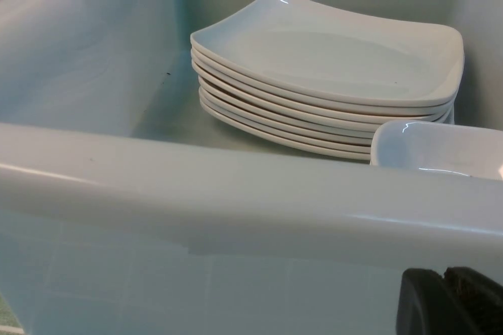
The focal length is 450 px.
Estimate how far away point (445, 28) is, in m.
0.501
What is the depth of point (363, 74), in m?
0.428
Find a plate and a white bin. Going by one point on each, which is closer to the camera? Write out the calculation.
Plate: at (335, 54), depth ≈ 46.2 cm
White bin: at (71, 72), depth ≈ 30.6 cm
Depths: 30.6 < 46.2
Closer to the camera: white bin
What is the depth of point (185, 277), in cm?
18.0
